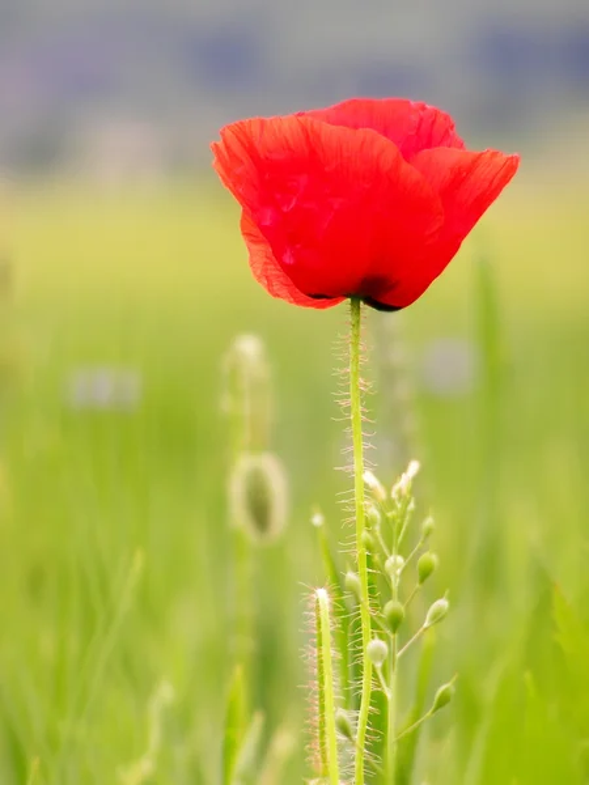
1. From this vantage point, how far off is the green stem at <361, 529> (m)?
0.387 m
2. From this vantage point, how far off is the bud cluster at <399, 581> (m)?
0.430 m
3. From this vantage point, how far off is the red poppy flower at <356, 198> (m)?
0.396 m
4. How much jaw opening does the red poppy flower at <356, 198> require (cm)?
5.8 cm
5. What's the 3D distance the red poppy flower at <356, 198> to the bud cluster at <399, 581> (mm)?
93 mm
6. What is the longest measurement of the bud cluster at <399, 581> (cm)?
6.0 cm
